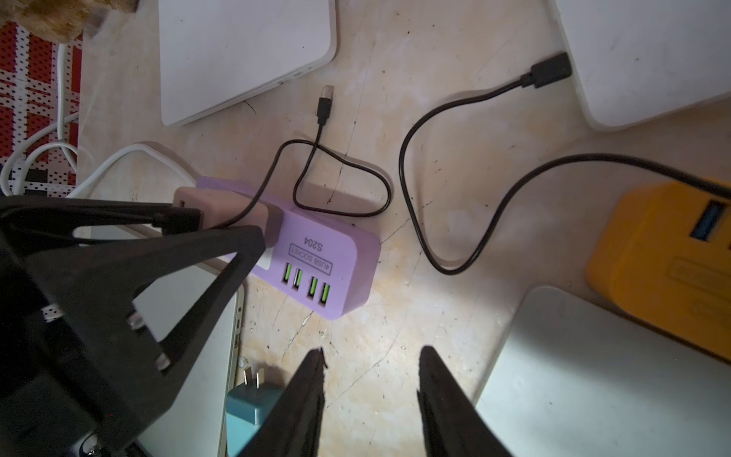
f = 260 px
- Report fingertip-to-purple power strip range.
- about 0.070 metres
- would 0.092 metres of forward travel leave the gripper short of the white laptop at (234,46)
(Y/N)
- Y
- From the jaws, how far left or right is the white laptop at (234,46)?
- 0.112 metres to the left
